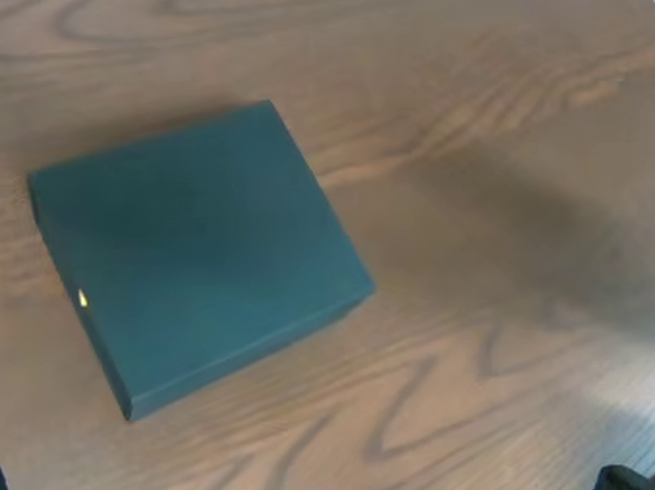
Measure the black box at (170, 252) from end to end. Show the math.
Real span ≈ 20.4 cm
Opposite edges: (74, 301), (315, 181)
Apparent span = √((315 - 74)² + (301 - 181)²) = 269 px
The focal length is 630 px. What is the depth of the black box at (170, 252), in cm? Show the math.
Distance = focal length · real span / apparent span = 630 · 20.4 / 269 = 47.8 cm
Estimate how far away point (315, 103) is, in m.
0.64
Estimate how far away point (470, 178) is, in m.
0.66
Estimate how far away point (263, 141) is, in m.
0.50
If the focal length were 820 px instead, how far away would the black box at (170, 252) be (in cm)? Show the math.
Distance = focal length · real span / apparent span = 820 · 20.4 / 269 = 62.2 cm
